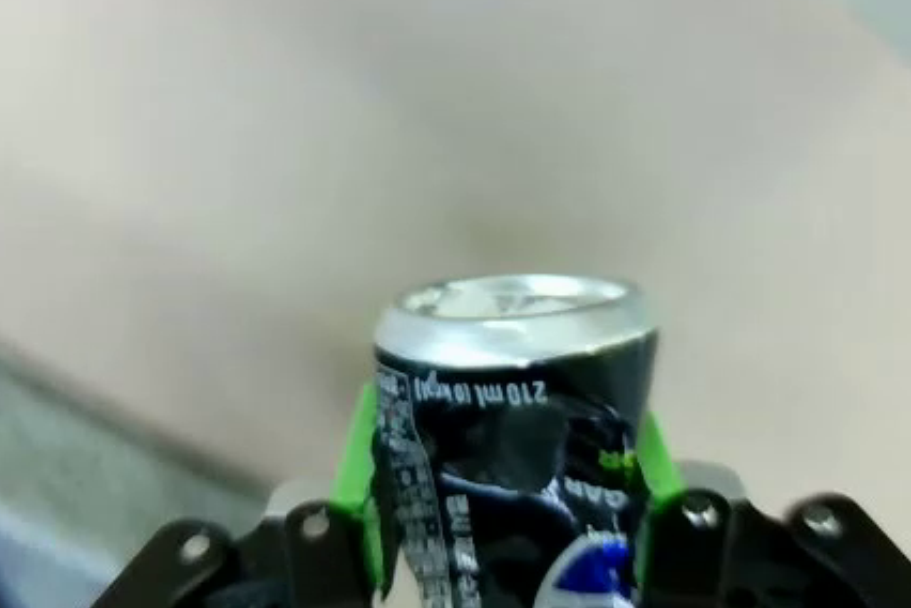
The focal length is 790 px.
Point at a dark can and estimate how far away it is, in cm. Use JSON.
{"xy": [512, 377], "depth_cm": 11.3}
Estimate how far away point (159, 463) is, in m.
0.258
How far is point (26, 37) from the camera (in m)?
0.244
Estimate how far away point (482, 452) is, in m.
0.116
